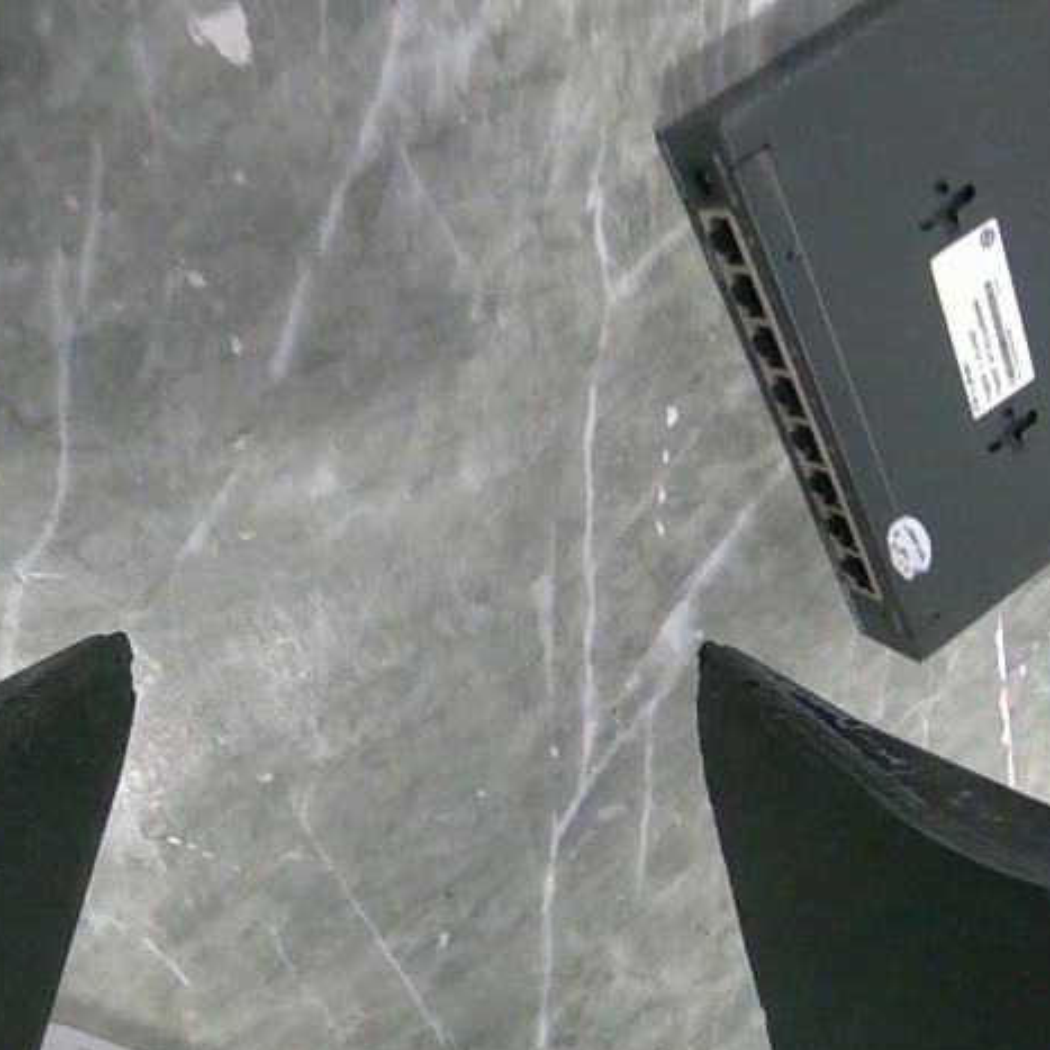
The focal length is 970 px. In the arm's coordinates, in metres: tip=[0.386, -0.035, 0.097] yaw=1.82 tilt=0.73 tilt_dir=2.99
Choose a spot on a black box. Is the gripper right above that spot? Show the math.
Black box: pixel (886, 163)
Going straight down, the gripper lands at: (307, 541)
Error right in the image ≈ 0.130 m
Error up in the image ≈ 0.088 m
Image right, in the arm's axes = (cos(yaw), sin(yaw)) = (cos(1.82), sin(1.82)) = (-0.247, 0.969)
Image up, in the arm's axes = (-sin(yaw), cos(yaw)) = (-0.969, -0.247)
Move = error right × image right + error up × image up = 0.130 × (-0.247, 0.969) + 0.088 × (-0.969, -0.247) = (-0.117, 0.104) m
Goal = tip + move = (0.386, -0.035) + (-0.117, 0.104) = (0.269, 0.069) m
Length of the move = √((-0.117)² + 0.104²) = 0.157 m
Lined up (within 0.02 m)? 0.157 ≥ 0.02, so no
